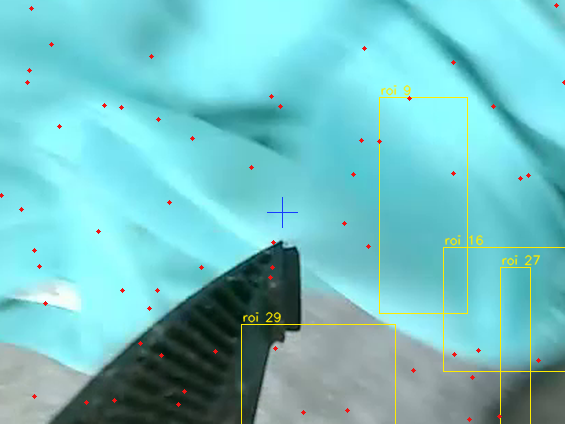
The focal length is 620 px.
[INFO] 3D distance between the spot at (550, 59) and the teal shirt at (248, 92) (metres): 0.080
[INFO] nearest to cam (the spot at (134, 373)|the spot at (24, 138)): spot at (134, 373)
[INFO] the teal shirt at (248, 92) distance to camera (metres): 0.172
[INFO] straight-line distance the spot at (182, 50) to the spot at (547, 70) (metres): 0.096
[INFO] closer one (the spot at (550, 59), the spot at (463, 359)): spot at (550, 59)
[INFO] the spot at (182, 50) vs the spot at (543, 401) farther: spot at (543, 401)
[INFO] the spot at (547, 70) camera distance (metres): 0.152
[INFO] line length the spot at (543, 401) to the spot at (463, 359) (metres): 0.029
